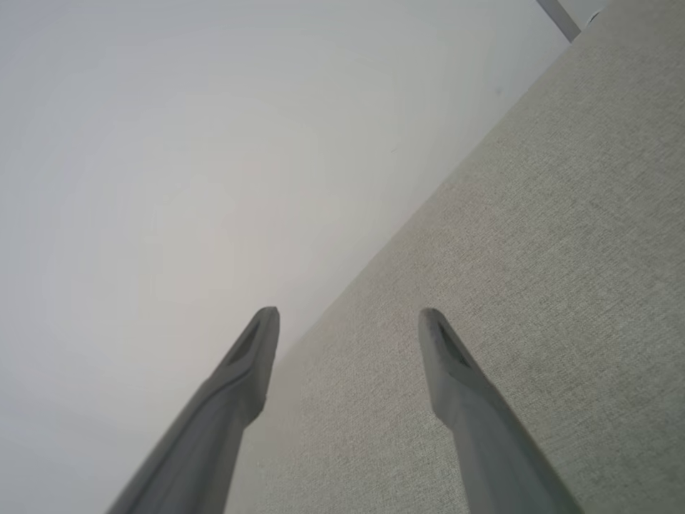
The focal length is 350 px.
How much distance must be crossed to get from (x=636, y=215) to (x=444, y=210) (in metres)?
0.173

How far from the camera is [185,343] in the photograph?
75.2 cm

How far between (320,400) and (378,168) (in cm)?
35.3

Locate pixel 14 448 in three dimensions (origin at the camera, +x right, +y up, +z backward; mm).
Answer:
(-869, -509, -897)

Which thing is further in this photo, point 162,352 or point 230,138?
point 162,352

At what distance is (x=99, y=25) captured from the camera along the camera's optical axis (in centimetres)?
43.7

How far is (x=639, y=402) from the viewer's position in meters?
0.135

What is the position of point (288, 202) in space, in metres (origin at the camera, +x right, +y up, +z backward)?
(-0.089, 0.089, -0.580)

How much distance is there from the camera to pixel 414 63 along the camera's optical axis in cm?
47.1

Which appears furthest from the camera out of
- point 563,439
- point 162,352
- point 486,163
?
point 162,352

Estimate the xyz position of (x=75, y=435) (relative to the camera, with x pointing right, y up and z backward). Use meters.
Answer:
(-0.734, -0.490, -0.948)

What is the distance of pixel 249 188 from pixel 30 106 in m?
0.327

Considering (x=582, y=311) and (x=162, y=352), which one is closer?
(x=582, y=311)

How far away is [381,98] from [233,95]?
207mm

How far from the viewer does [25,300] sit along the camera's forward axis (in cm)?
69.1

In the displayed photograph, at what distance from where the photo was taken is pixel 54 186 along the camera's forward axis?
22.11 inches

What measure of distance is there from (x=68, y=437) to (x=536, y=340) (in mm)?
1246

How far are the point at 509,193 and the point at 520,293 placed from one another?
0.093 metres

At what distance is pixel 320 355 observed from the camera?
15.95 inches

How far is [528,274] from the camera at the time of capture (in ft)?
0.684

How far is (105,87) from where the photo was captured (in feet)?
1.581

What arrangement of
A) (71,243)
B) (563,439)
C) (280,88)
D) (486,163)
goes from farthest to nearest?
(71,243) → (280,88) → (486,163) → (563,439)

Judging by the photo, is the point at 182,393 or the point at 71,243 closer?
the point at 71,243
